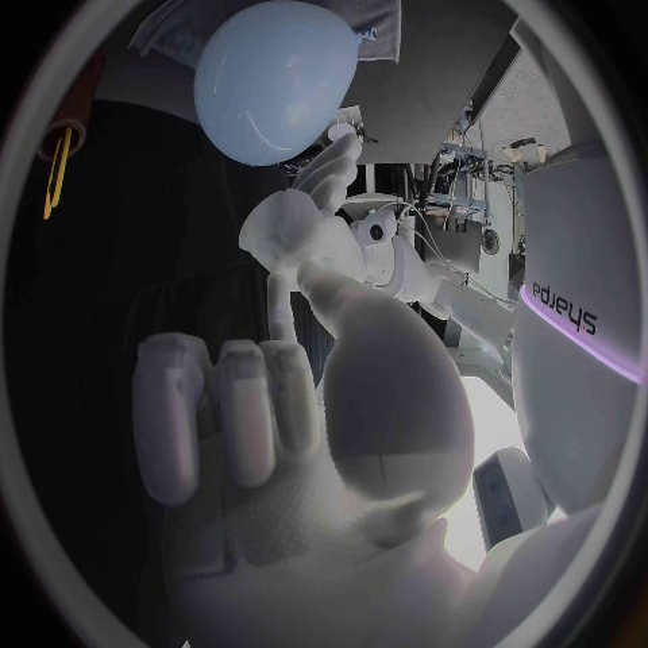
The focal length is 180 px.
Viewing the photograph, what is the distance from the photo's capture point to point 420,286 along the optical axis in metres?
0.37

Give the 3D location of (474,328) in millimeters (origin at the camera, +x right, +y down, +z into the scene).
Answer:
(398, 12, 362)

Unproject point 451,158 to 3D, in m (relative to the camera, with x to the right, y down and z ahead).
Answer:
(1.031, -1.026, 0.955)

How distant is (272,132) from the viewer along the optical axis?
14.8 centimetres

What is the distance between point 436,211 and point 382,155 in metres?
1.06

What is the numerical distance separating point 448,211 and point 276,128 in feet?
5.16

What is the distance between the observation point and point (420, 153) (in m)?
0.46

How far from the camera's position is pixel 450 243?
4.005 feet

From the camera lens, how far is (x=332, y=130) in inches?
15.34

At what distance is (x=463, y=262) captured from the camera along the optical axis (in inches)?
47.03

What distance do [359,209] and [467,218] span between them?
39.35 inches

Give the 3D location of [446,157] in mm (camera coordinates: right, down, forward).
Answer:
(980, -1025, 962)

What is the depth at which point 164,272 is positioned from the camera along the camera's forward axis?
458mm

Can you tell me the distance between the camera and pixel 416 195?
700mm

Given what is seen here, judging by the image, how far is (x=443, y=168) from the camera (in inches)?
44.56
